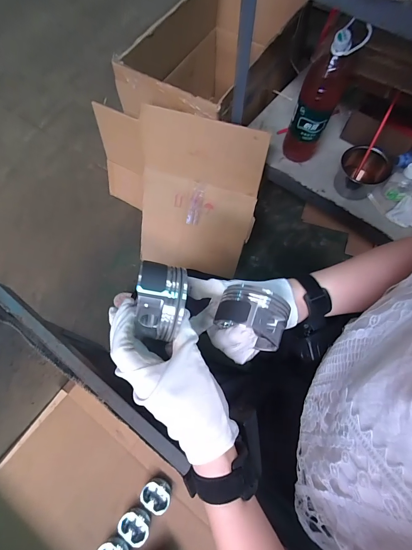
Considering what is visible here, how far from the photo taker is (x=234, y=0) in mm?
1151

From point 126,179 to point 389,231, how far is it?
0.985 meters

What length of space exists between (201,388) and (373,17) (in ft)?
2.165

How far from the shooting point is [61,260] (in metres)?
1.143

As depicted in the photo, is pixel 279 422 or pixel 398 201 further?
pixel 398 201

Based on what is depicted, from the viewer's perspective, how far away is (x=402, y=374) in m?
0.208

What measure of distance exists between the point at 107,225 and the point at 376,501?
1263 millimetres

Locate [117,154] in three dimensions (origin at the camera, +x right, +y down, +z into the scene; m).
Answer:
(-0.347, -0.453, 1.198)

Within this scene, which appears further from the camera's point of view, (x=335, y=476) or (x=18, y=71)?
(x=18, y=71)

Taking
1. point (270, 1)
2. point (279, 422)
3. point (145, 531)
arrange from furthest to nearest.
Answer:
1. point (270, 1)
2. point (145, 531)
3. point (279, 422)

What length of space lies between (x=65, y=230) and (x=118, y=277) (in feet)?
0.914

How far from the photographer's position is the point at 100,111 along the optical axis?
41.92 inches

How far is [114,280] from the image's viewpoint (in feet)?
3.923

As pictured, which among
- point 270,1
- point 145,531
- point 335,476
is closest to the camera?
point 335,476

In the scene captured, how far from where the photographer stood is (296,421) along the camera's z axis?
0.489 metres

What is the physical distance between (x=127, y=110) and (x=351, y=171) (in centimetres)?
73.4

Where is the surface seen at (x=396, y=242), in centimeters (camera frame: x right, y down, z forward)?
(25.0, -3.7, 39.7)

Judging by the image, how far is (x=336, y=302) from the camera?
0.373 m

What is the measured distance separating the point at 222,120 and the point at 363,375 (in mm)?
806

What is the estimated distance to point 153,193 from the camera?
1067 millimetres

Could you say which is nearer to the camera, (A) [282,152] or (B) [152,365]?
(B) [152,365]

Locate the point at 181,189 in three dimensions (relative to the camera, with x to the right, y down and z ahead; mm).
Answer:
(-85, -281, 1048)

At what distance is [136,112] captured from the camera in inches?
39.76
